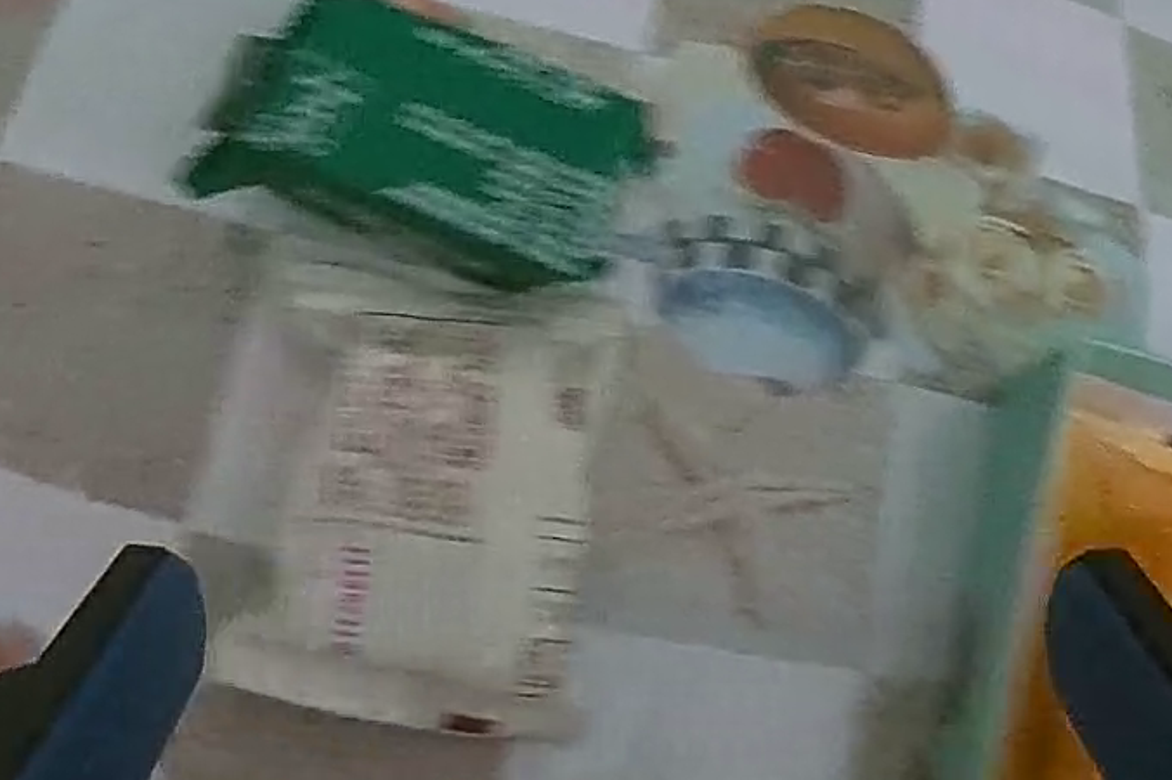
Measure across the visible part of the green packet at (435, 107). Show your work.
Real span ≈ 4.4 cm
Edges: (393, 242), (460, 28)
Span in pixels = √((460 - 393)² + (242 - 28)²) = 224 px
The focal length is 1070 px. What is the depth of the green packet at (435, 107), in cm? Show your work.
Depth = focal length × real span / span in pixels = 1070 × 4.4 / 224 = 21.0 cm
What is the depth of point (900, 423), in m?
0.220
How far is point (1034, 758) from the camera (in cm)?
18.5
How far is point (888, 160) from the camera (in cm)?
24.3
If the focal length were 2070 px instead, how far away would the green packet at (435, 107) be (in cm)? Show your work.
Depth = focal length × real span / span in pixels = 2070 × 4.4 / 224 = 40.7 cm
